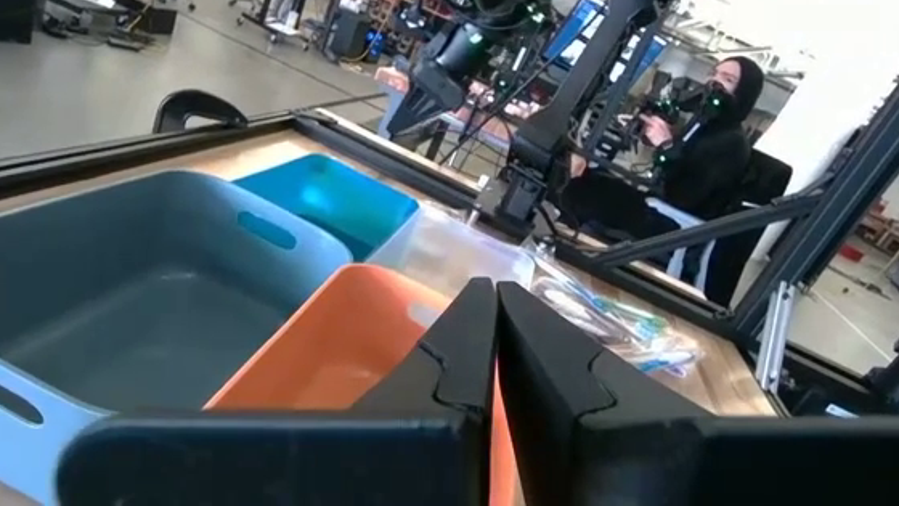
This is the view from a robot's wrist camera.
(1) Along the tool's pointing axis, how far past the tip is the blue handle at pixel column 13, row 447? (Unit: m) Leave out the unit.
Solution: 0.063
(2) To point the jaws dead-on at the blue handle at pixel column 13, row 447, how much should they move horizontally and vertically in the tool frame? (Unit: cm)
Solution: left 18.1, down 9.7
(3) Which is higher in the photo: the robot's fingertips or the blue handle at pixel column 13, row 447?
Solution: the robot's fingertips
